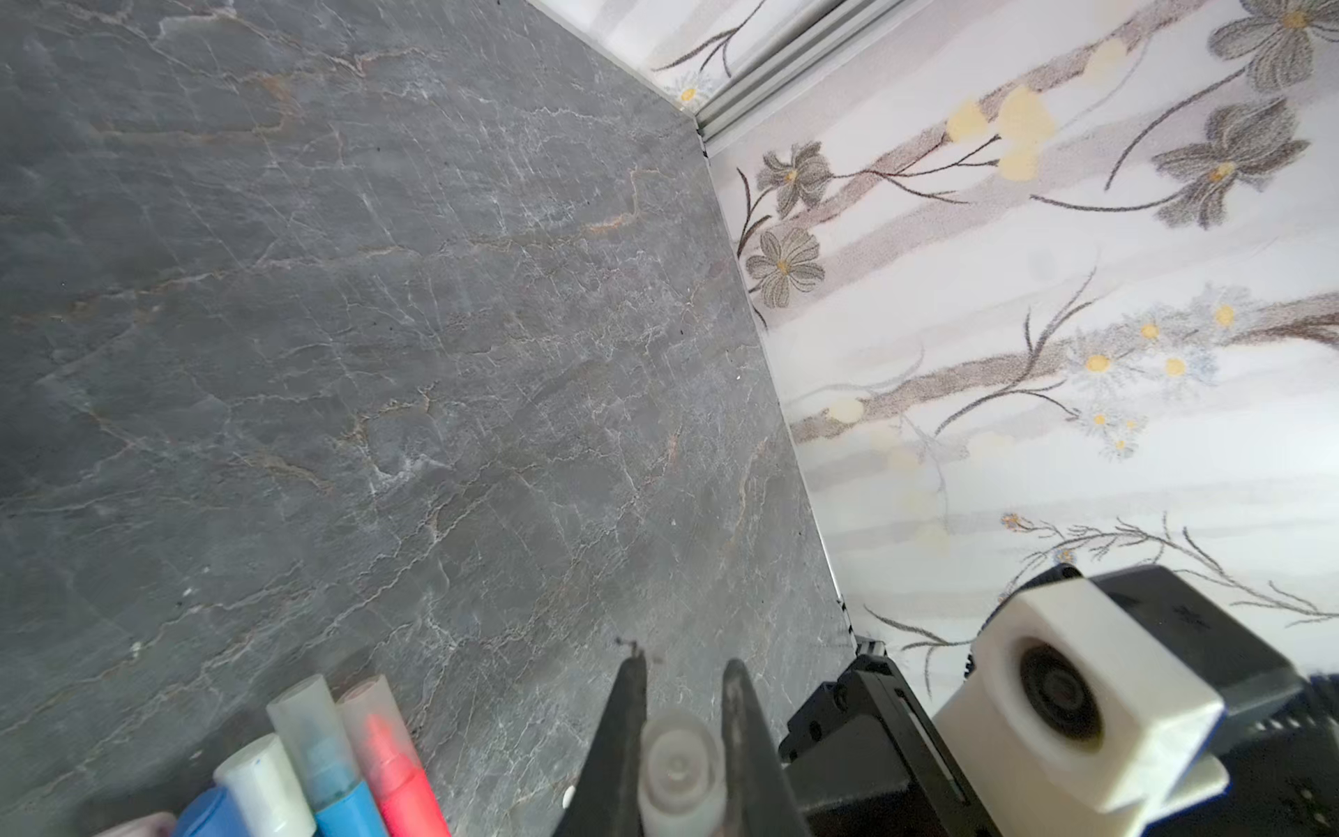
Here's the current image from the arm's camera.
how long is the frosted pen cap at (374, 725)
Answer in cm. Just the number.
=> 3.6
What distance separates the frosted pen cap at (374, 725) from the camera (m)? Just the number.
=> 0.161
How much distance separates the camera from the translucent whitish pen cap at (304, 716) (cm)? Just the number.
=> 14.8
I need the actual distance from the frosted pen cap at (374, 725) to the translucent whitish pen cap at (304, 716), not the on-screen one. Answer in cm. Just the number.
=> 2.2
